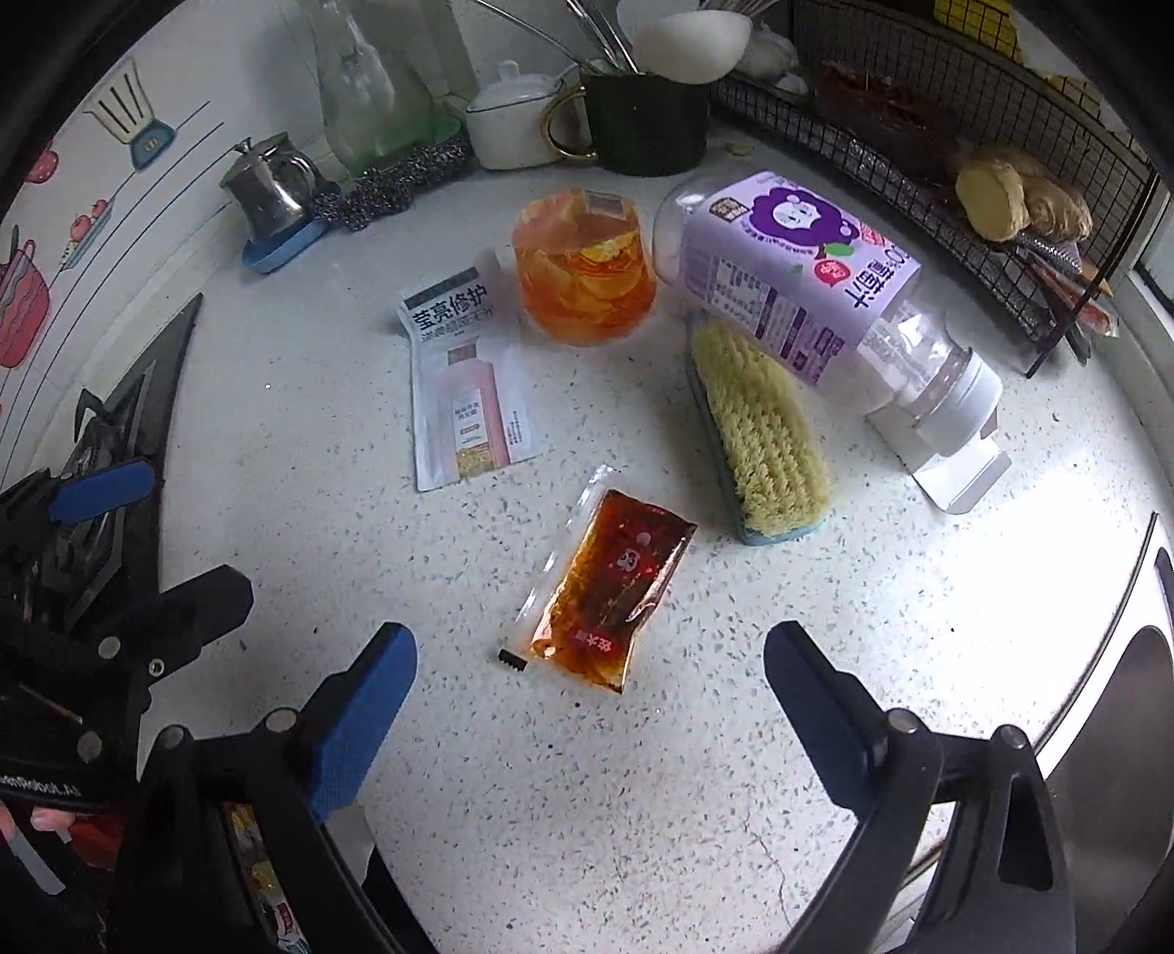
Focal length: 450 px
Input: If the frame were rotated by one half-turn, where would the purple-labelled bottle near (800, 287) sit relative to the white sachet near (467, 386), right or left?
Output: Left
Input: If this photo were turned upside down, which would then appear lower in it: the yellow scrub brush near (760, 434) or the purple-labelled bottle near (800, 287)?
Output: The purple-labelled bottle
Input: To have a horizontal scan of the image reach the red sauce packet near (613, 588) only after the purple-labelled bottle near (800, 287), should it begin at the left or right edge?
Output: Right
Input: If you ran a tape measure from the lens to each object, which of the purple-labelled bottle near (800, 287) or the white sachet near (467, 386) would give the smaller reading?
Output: The purple-labelled bottle
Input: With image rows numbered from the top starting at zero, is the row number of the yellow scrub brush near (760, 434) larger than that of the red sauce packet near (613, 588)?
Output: No
